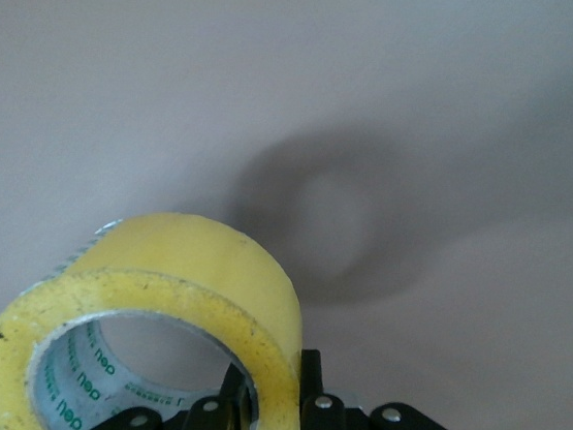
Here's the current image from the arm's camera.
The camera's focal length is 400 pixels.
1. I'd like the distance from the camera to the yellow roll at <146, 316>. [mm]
The depth is 122mm.
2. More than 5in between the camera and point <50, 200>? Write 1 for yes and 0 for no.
1
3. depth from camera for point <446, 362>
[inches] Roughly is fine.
Close to 10in.
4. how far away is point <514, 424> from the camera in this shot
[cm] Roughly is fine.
It's about 27cm away.
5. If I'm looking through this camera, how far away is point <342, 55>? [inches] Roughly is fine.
9in, roughly.
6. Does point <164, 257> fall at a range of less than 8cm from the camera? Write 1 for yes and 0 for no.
0
